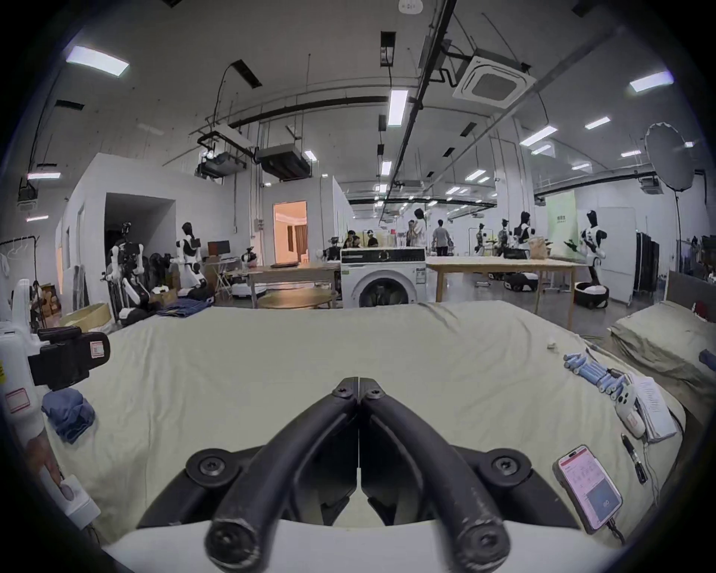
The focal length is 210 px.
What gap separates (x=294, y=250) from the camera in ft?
22.462

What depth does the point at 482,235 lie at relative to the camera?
5532 mm

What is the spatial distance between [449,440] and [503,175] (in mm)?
7213

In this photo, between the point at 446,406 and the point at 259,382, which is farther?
the point at 259,382

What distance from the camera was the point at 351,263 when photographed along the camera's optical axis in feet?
4.590

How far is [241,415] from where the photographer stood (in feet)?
1.013

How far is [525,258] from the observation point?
5.503 ft

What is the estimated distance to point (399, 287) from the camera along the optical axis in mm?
1442

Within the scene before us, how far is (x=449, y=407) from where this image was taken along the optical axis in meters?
0.326

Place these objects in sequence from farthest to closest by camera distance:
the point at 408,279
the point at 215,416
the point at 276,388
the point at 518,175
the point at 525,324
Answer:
1. the point at 518,175
2. the point at 408,279
3. the point at 525,324
4. the point at 276,388
5. the point at 215,416

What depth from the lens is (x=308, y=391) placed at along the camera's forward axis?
40.0 cm

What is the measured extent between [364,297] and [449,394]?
1126 mm

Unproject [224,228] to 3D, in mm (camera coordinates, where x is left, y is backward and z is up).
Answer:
(3837, -5196, 1672)

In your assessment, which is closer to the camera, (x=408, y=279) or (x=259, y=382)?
(x=259, y=382)

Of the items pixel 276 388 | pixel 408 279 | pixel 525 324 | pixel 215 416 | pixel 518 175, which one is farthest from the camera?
pixel 518 175

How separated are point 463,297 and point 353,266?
2.804m

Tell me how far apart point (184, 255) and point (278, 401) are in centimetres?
388.6

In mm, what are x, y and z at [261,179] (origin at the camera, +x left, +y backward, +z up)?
(3063, -5738, 3376)

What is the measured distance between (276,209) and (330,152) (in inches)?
129.32

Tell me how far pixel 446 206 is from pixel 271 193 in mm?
6112

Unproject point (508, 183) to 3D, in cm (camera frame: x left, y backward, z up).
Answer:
(-448.7, -477.0, 306.6)

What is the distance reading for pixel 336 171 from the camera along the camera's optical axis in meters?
7.593

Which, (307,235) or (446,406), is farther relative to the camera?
(307,235)
